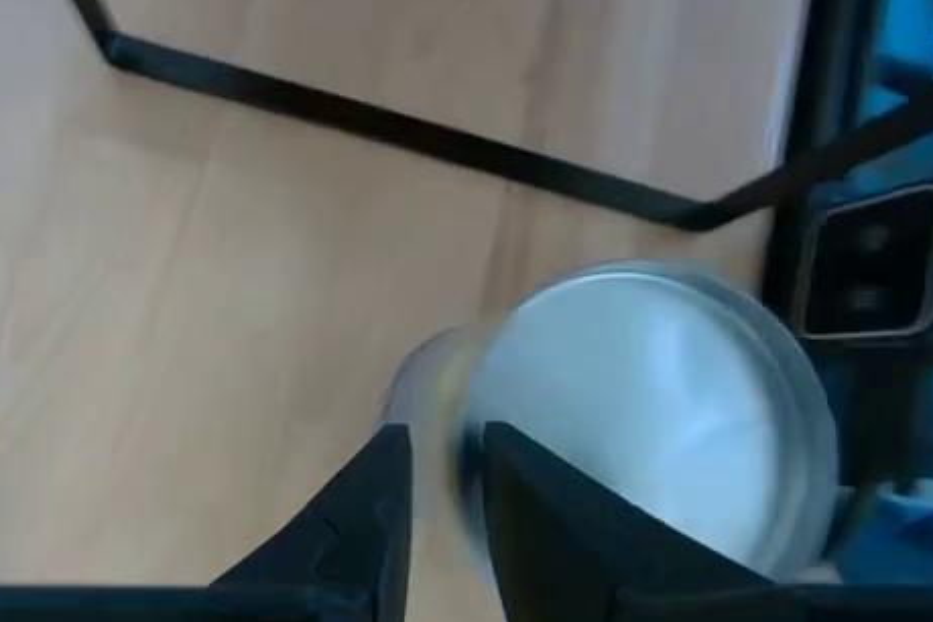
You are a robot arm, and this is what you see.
How far across, left or right, is the can @ (641, 364) from the jaws, in cm? Positive means right. +3.6
The can @ (641, 364): how far in front of the fingers, along the direction the hand points, in cm? 1.1
quick one: wrist camera frame, up or down for the fingers to point at the can @ (641, 364) up
